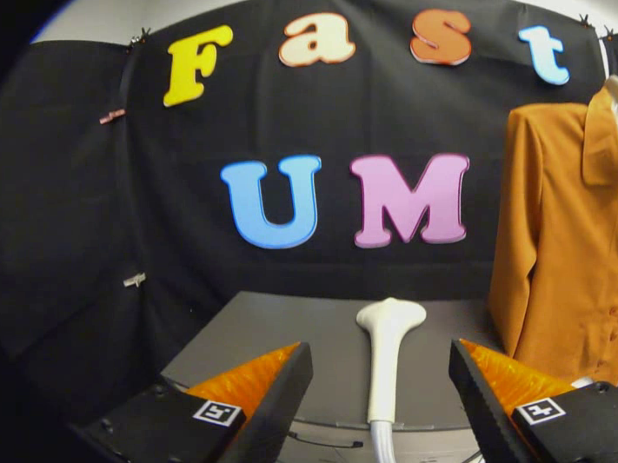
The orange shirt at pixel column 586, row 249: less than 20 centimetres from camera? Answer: no
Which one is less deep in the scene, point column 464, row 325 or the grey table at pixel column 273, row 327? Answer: point column 464, row 325
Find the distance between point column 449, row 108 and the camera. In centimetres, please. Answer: 69.4 centimetres
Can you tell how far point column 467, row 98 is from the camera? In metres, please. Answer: 0.672 metres
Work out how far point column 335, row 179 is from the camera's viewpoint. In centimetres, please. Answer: 82.3 centimetres
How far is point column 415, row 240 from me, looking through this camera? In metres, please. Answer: 0.854 metres
